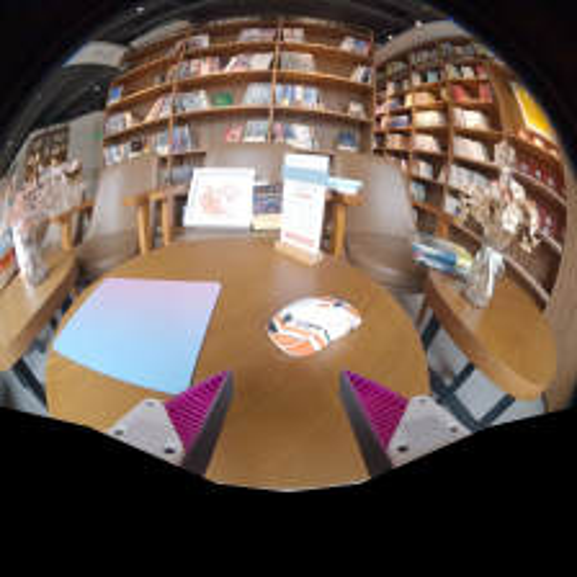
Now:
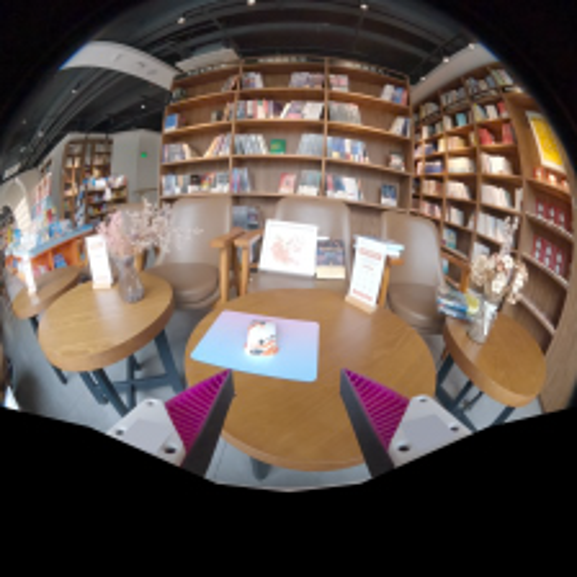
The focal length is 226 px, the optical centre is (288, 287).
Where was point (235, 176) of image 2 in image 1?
[176, 135]
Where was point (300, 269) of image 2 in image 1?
[233, 220]
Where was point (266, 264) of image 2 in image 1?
[194, 218]
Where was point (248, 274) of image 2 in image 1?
[171, 233]
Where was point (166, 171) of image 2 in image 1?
[108, 143]
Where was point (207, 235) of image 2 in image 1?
[133, 197]
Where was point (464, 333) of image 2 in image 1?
[458, 293]
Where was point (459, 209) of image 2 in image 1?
[429, 163]
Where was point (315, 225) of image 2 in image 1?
[251, 168]
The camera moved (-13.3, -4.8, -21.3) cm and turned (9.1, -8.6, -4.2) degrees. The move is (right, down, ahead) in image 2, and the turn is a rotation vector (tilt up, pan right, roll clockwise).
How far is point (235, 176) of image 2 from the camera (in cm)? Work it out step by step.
Same point in image 1: (176, 135)
Lens distortion: too large to triangulate
Depth ≈ 191.9 cm
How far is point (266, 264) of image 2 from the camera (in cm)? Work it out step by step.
Same point in image 1: (194, 218)
Lens distortion: too large to triangulate
Depth ≈ 116.6 cm
